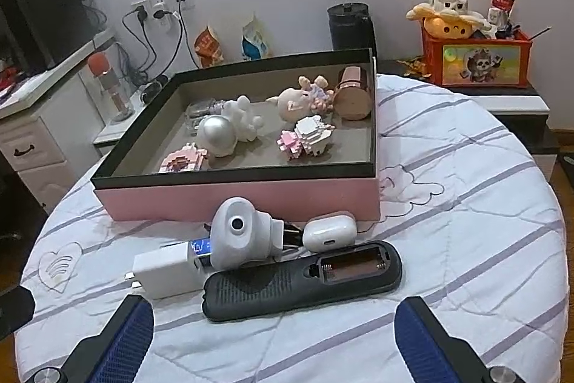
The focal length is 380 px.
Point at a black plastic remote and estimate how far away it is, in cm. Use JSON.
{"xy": [368, 269], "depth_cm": 26.2}
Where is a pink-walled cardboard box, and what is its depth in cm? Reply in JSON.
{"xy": [303, 189], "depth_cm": 30.0}
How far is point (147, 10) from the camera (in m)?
1.218
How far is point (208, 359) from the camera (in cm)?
24.8
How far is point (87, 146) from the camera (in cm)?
119.4
